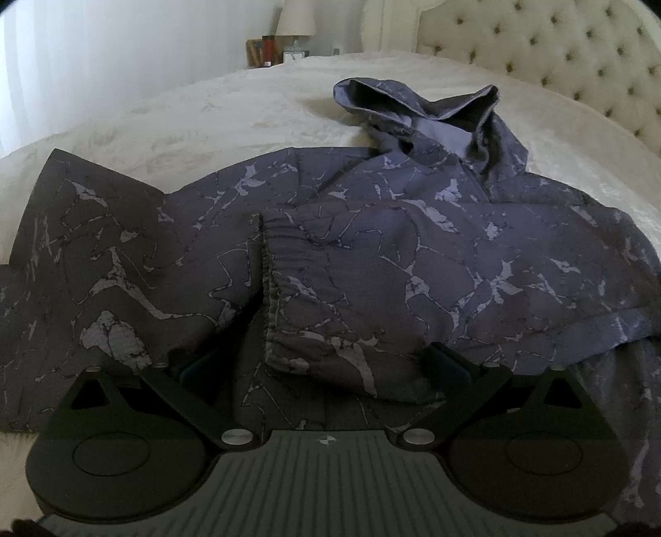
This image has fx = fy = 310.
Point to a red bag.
red bag not visible
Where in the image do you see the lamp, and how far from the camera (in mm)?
x=296, y=20, 1052 mm
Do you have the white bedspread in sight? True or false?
true
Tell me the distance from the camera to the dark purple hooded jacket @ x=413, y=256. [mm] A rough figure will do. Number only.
172
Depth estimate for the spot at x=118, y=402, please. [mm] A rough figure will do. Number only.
64
